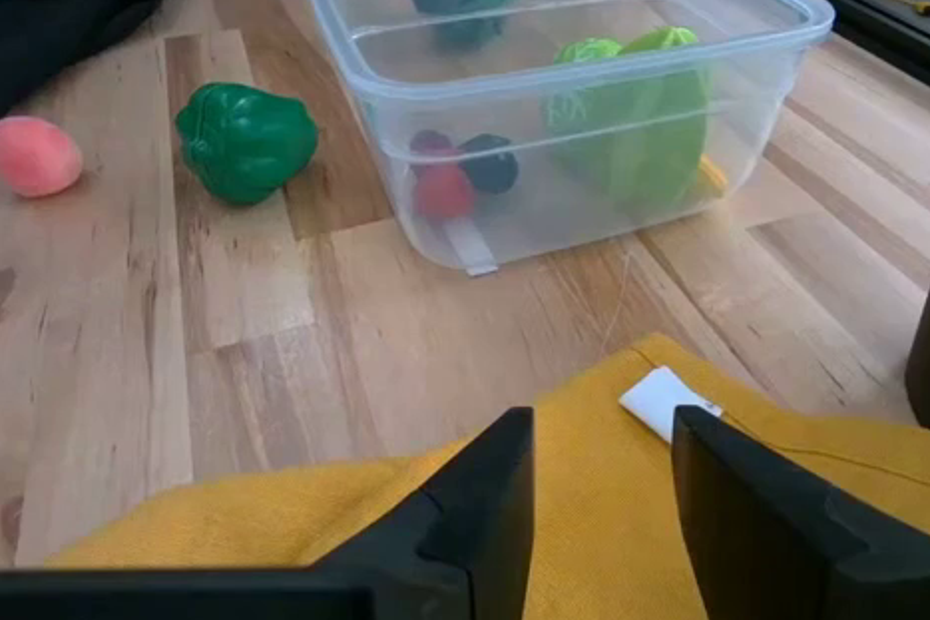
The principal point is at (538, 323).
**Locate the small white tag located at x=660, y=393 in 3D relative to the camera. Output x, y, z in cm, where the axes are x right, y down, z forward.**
(3.4, 2.0, 19.4)

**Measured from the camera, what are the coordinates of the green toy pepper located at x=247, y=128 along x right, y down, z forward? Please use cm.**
(-11.7, -7.7, 25.6)

